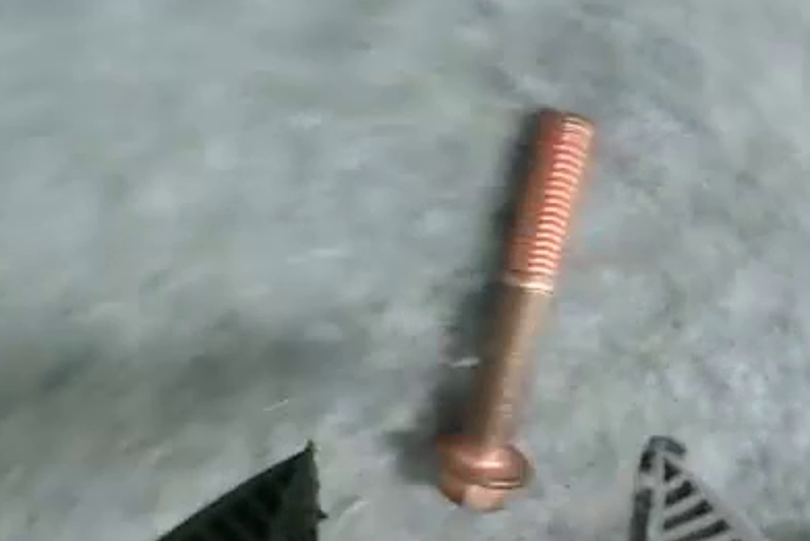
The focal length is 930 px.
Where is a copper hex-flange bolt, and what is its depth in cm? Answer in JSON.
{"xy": [483, 465], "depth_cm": 17.6}
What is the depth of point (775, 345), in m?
0.173
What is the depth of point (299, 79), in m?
0.151
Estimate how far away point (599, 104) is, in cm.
15.3
